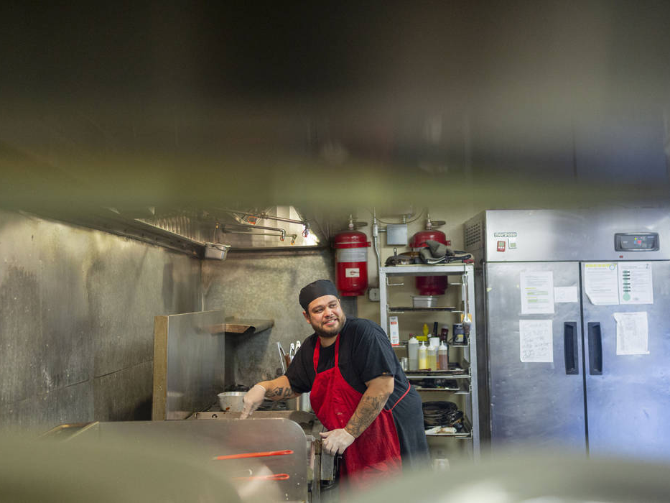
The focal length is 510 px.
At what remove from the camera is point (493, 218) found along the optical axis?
12.7ft

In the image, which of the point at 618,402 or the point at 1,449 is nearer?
the point at 1,449

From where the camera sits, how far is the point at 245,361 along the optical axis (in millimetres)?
4306

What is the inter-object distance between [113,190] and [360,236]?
3.97m

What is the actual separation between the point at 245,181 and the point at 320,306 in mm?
2268

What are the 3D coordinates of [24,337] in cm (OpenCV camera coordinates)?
(-112, 31, 183)

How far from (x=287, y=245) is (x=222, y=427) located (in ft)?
7.13

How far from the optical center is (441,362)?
392cm

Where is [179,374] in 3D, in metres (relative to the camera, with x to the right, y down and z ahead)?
(-0.76, 0.60, 2.48)

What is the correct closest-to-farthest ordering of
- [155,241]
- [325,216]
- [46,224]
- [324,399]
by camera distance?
[325,216] → [46,224] → [324,399] → [155,241]

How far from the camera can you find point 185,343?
2.57 metres

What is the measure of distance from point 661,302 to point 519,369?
117 cm

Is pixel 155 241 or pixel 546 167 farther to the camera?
pixel 155 241

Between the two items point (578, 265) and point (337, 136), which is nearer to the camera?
point (337, 136)

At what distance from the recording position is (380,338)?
99.8 inches

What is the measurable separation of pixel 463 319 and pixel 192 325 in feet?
6.92

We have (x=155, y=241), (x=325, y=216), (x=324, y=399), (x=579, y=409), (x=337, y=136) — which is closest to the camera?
(x=337, y=136)

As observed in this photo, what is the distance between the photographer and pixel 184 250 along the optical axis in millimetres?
3756

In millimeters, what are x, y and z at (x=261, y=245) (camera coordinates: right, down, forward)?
(-562, -47, 3902)

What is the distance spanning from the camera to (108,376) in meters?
2.46

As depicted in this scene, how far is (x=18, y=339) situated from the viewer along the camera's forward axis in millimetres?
1798

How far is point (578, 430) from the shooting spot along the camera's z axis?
382cm

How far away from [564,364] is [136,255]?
3.12 metres
